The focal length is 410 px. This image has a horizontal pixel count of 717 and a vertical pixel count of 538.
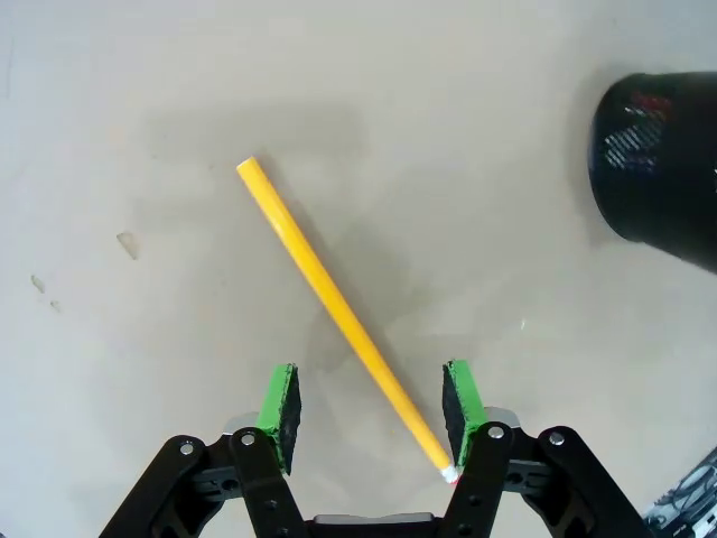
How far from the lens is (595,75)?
0.451ft

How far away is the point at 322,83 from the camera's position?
0.13m

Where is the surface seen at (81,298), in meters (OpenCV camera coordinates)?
(-0.122, 0.010, 0.150)

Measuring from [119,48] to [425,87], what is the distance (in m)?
0.12

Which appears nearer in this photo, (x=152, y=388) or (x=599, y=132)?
(x=599, y=132)

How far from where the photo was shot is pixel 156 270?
149 mm

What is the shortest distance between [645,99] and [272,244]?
0.506ft

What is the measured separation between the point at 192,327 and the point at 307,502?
0.12m

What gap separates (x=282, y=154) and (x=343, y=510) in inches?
7.26

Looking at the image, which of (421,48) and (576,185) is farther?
(576,185)

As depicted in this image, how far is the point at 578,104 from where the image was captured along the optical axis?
141 millimetres

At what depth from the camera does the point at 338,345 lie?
0.543ft

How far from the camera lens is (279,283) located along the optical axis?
155 millimetres

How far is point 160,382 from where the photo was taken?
0.17 meters

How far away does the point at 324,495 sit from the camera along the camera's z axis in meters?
0.19

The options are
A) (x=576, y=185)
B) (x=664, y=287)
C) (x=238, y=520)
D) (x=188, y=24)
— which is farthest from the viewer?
(x=238, y=520)

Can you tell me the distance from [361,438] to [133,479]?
134 mm

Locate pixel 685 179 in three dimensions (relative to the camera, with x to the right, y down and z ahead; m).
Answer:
(0.104, -0.030, 0.097)

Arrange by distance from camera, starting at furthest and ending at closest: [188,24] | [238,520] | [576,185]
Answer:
[238,520]
[576,185]
[188,24]

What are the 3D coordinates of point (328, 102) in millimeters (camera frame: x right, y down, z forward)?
(-10, -61, 136)

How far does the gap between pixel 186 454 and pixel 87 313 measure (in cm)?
10.0

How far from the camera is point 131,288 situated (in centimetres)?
15.1

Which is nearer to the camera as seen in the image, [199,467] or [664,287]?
[199,467]
